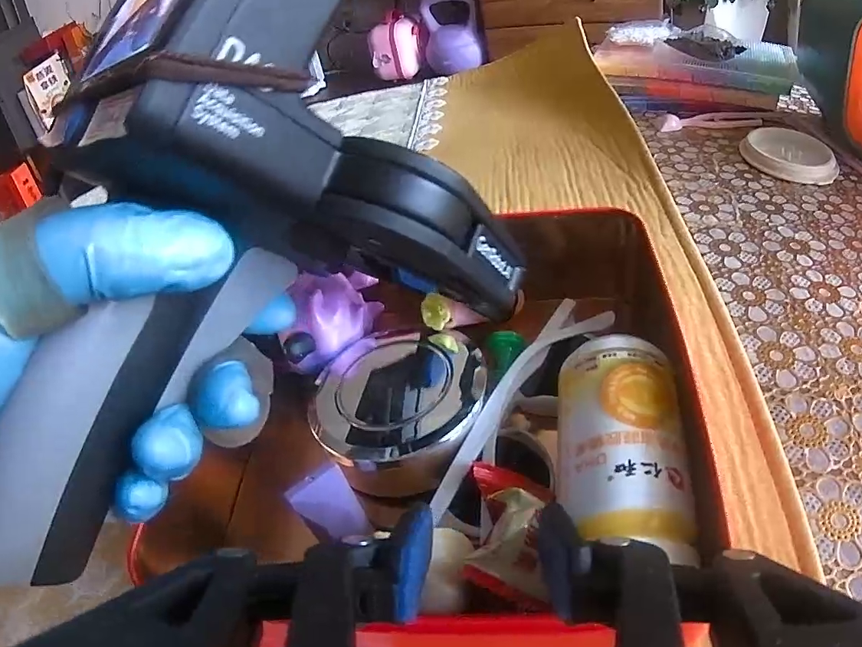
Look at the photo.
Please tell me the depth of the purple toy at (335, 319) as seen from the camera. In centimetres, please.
24.1 cm
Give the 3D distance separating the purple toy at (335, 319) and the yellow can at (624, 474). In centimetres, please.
14.2 cm
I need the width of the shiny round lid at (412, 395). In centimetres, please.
7.4 cm
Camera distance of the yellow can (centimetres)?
16.3 cm
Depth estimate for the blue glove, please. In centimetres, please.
10.6 cm
